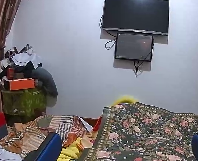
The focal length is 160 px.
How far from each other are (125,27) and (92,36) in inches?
15.17

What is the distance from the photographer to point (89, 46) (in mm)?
1795

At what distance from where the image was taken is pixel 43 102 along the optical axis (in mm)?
1862

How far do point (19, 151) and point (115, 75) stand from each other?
1.305 m

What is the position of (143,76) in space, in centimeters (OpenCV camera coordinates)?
(49.1, -5.0, 170.2)

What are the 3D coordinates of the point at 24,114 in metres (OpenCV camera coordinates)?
(-0.825, 0.347, 1.531)

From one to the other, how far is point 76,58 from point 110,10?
2.246ft

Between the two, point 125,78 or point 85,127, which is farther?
point 125,78

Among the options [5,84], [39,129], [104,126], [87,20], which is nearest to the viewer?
[104,126]

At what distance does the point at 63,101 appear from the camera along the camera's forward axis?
1.931 meters

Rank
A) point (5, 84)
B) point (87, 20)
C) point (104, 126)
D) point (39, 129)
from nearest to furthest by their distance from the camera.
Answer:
point (104, 126)
point (39, 129)
point (5, 84)
point (87, 20)

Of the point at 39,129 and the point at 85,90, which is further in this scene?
the point at 85,90

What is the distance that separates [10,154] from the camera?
660 mm

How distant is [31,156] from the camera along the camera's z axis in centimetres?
8.7

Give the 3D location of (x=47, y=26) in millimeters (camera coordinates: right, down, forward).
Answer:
(-689, -693, 1880)

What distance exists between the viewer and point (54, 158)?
0.103 meters

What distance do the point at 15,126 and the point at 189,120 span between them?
1229 millimetres

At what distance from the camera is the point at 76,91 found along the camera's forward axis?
74.04 inches

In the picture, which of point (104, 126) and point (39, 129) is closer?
point (104, 126)

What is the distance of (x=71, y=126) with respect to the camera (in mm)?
1183

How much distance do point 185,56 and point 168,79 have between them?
33.2cm

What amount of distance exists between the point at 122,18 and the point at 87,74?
2.478ft

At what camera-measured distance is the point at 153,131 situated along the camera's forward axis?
82.2cm
